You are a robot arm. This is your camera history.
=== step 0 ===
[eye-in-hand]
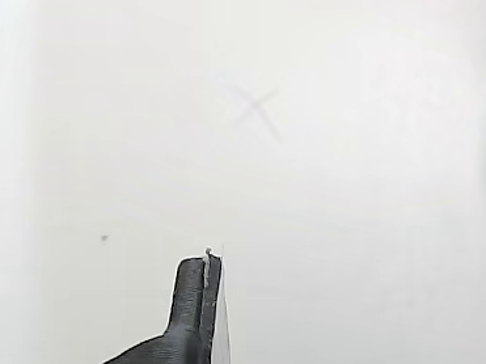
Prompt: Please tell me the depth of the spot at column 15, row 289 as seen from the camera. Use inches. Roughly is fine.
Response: 9 inches

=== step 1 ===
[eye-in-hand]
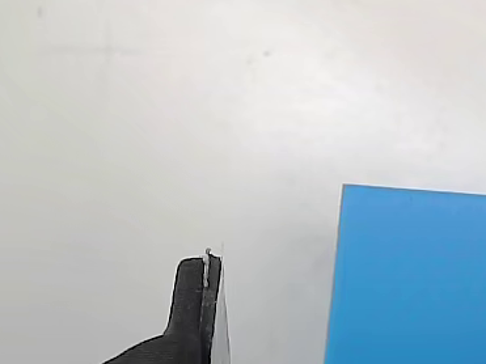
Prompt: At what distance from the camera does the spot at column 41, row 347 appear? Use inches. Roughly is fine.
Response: 8 inches

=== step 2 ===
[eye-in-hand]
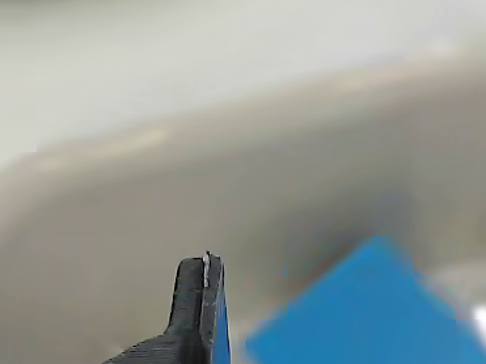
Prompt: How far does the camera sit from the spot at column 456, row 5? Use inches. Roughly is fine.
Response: 12 inches

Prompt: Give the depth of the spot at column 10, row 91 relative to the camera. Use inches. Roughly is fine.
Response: 13 inches

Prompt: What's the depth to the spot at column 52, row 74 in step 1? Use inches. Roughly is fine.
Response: 9 inches

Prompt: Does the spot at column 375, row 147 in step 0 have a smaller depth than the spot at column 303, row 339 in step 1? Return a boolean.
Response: false

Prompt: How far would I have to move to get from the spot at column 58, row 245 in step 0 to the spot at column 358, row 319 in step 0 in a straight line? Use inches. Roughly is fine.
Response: 3 inches

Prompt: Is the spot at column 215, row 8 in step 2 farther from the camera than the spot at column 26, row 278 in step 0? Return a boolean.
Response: true

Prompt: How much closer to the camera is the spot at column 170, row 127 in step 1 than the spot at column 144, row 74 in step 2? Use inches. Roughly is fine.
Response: 4 inches

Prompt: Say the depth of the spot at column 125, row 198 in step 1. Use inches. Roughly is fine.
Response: 9 inches

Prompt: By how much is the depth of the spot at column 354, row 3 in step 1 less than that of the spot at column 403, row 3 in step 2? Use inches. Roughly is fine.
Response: 3 inches

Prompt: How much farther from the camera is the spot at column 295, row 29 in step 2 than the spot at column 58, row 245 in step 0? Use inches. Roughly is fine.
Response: 3 inches

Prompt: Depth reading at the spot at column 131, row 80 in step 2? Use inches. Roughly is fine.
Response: 12 inches

